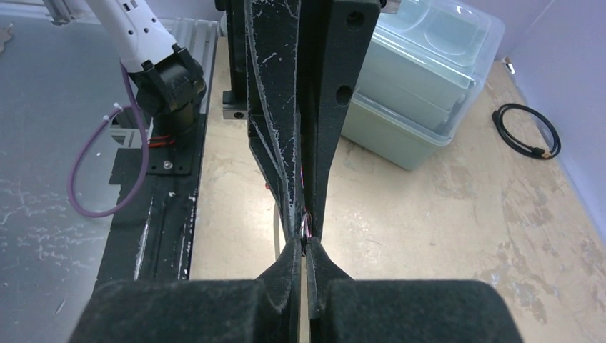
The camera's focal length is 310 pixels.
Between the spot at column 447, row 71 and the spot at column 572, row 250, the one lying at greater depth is the spot at column 572, row 250.
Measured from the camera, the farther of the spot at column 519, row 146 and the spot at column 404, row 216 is the spot at column 519, row 146.
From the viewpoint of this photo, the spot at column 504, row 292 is forty-eight centimetres away.
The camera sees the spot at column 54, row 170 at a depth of forty-six centimetres.
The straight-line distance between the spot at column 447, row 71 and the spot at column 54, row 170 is fifty-eight centimetres.
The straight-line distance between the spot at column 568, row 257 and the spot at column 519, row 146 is twenty-three centimetres.
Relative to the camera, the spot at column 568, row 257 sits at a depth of fifty-three centimetres.
